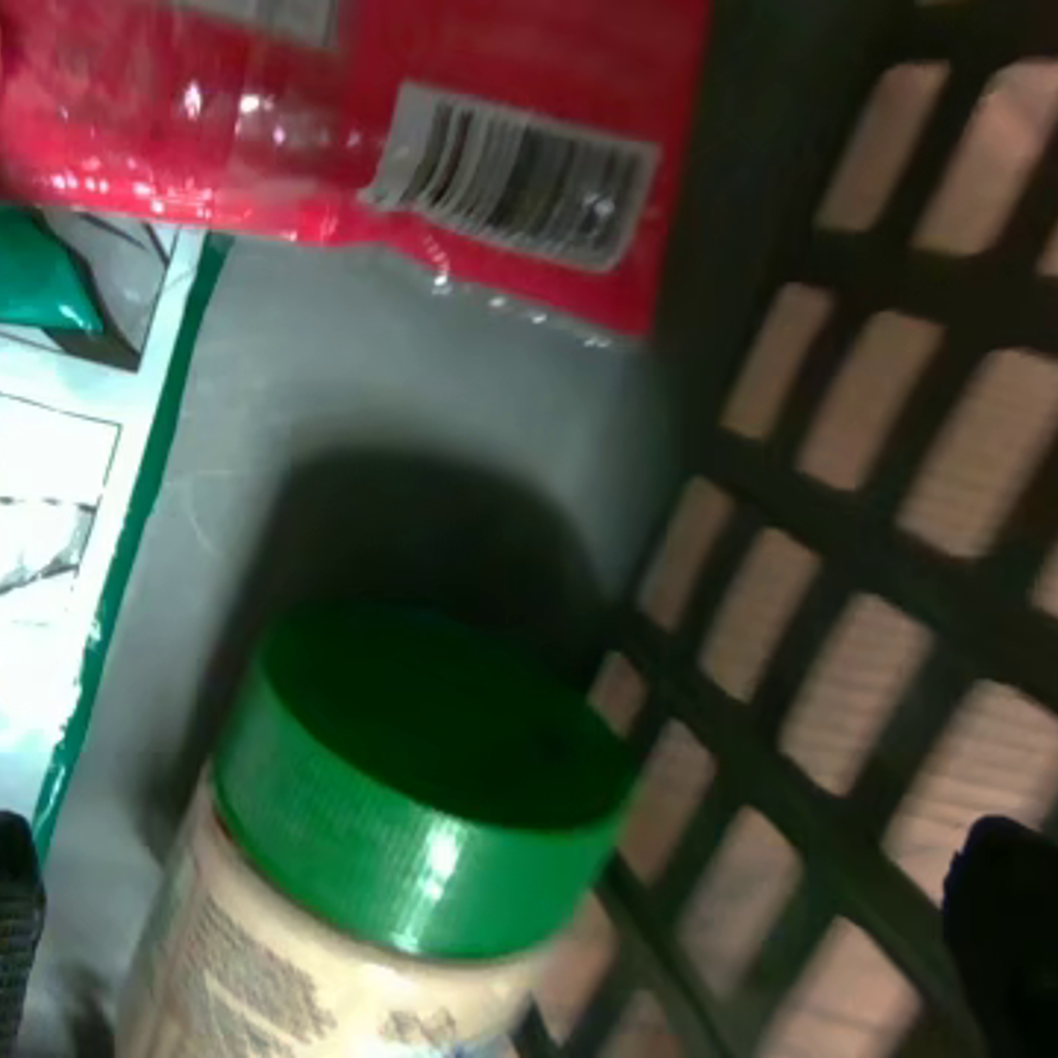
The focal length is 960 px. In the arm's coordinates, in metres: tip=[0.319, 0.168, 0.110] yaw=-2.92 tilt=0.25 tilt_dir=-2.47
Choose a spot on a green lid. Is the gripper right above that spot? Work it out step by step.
Green lid: at (424, 774)
Going straight down, the gripper lands at: (364, 522)
Offset right in the image ≈ 0.003 m
Offset up in the image ≈ -0.023 m
Image right, in the arm's axes = (cos(yaw), sin(yaw)) = (cos(-2.92), sin(-2.92)) = (-0.976, -0.220)
Image up, in the arm's axes = (-sin(yaw), cos(yaw)) = (0.220, -0.976)
Move = offset right × image right + offset up × image up = 0.003 × (-0.976, -0.220) + (-0.023) × (0.220, -0.976) = (-0.008, 0.022) m
Target = tip + move = (0.319, 0.168) + (-0.008, 0.022) = (0.311, 0.190) m
Distance to move = √((-0.008)² + 0.022²) = 0.023 m
Lined up (within 0.02 m)? 0.023 ≥ 0.02, so no
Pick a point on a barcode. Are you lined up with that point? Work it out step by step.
Barcode: at (509, 174)
Going straight down, the gripper lands at: (364, 522)
Offset right in the image ≈ 0.022 m
Offset up in the image ≈ 0.066 m
Image right, in the arm's axes = (cos(yaw), sin(yaw)) = (cos(-2.92), sin(-2.92)) = (-0.976, -0.220)
Image up, in the arm's axes = (-sin(yaw), cos(yaw)) = (0.220, -0.976)
Move = offset right × image right + offset up × image up = 0.022 × (-0.976, -0.220) + 0.066 × (0.220, -0.976) = (-0.007, -0.069) m
Target = tip + move = (0.319, 0.168) + (-0.007, -0.069) = (0.312, 0.099) m
Distance to move = √((-0.007)² + (-0.069)²) = 0.069 m
Lined up (within 0.02 m)? 0.069 ≥ 0.02, so no
